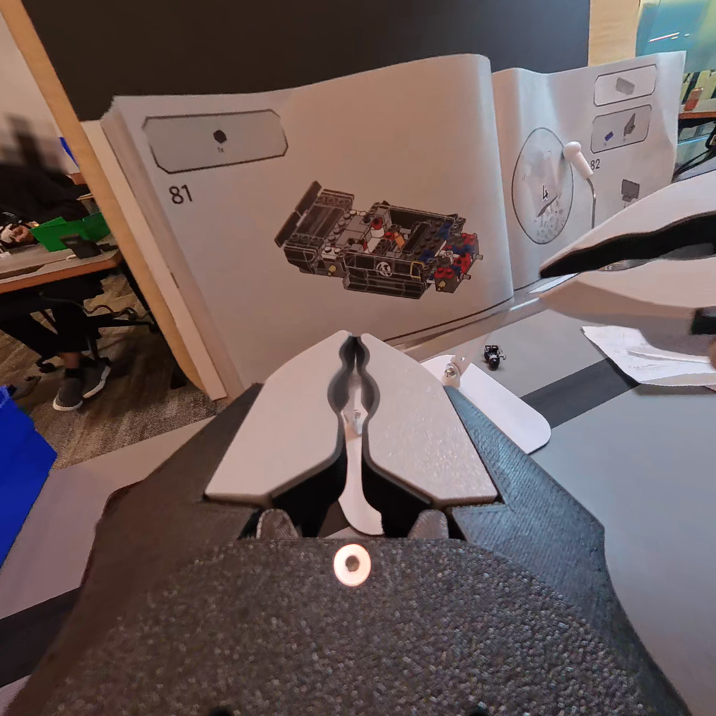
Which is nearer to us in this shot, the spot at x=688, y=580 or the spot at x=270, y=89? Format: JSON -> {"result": "spot at x=270, y=89"}
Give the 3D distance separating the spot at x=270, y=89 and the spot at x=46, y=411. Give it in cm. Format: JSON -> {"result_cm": 222.3}
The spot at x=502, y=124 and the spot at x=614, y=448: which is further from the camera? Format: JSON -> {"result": "spot at x=614, y=448"}
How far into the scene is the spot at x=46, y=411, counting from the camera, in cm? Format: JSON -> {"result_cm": 160.0}
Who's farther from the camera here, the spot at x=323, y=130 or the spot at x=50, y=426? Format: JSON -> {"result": "spot at x=50, y=426"}
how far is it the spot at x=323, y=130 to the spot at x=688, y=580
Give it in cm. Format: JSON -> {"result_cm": 35.2}
